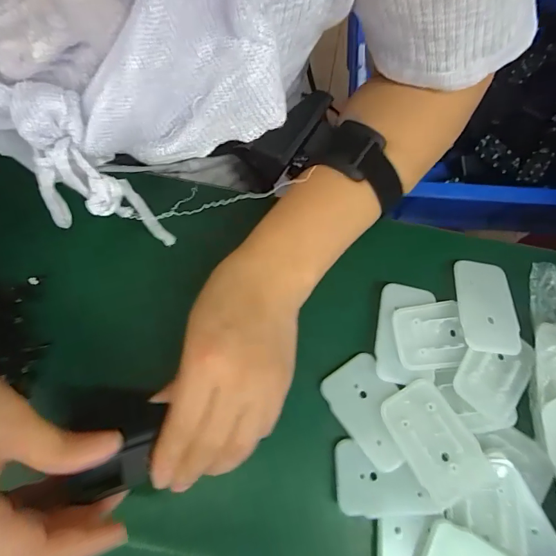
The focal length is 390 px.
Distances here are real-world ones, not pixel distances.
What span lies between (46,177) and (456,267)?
0.264 metres

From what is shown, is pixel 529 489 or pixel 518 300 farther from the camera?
pixel 518 300

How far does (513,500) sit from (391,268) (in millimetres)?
163

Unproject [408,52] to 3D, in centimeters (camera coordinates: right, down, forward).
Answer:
(7.4, -12.8, 22.2)

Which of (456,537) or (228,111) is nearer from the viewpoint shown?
(228,111)

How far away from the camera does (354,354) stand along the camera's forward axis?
0.891 ft

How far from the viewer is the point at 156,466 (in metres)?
0.217

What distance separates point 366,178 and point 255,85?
4.24 inches

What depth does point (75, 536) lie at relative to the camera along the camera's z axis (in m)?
0.181

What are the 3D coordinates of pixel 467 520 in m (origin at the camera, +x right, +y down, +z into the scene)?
(0.114, 0.146, 0.235)

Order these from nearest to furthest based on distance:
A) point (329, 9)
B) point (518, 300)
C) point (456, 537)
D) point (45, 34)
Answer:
point (45, 34) → point (329, 9) → point (456, 537) → point (518, 300)

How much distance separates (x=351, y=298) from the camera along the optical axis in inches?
11.04

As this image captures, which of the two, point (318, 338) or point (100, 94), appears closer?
point (100, 94)

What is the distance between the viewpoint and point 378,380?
26.1 cm

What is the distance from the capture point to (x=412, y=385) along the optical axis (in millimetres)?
260

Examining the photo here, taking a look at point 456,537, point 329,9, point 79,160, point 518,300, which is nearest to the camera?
point 79,160

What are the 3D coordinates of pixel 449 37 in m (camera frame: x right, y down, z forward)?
(0.091, -0.128, 0.208)

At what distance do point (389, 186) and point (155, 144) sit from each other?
14.7 cm

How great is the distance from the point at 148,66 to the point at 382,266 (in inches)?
7.90

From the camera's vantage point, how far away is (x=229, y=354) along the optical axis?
0.201 meters

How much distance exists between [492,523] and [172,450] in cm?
19.5

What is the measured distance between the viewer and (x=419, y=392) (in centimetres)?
25.8

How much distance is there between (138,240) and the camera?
315mm
